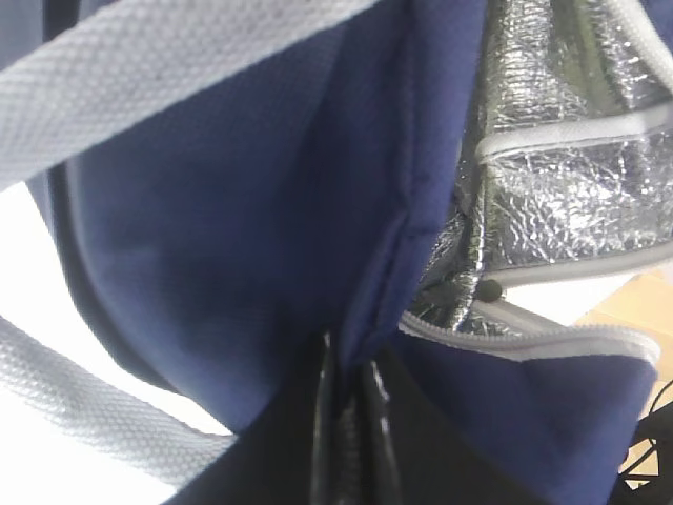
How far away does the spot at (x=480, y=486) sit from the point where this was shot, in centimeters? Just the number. 6.4
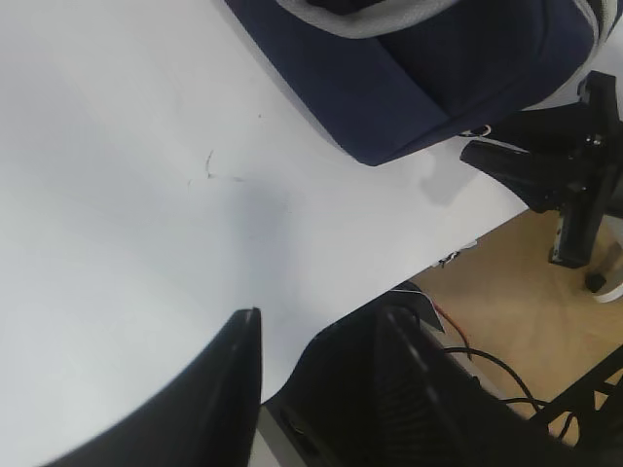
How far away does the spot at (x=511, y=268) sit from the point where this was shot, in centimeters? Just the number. 129.2
